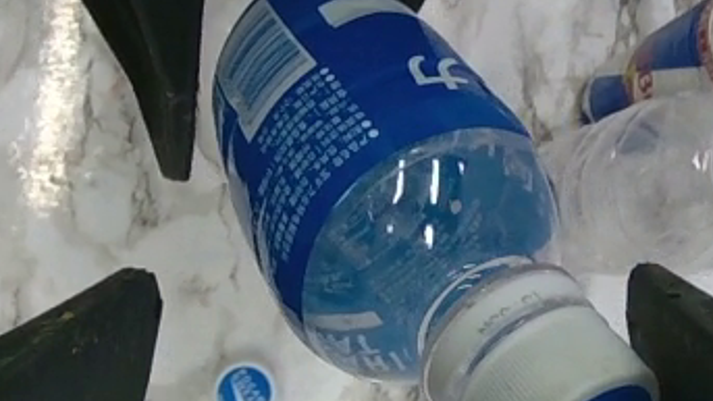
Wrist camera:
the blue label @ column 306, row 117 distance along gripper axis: 29 mm
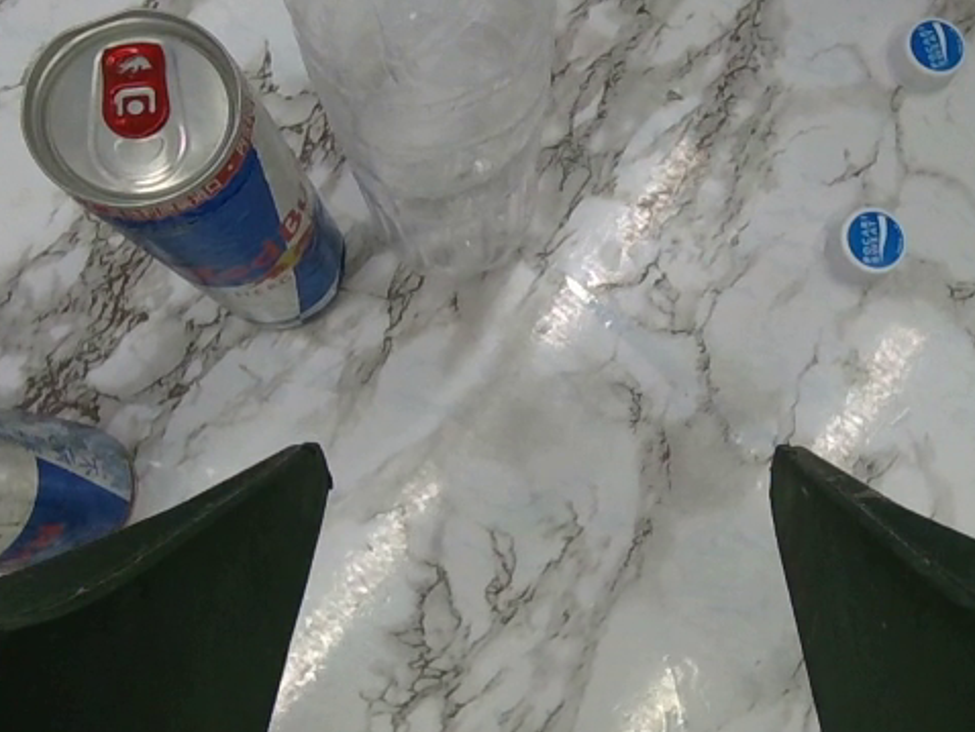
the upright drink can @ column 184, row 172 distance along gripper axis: 76 mm
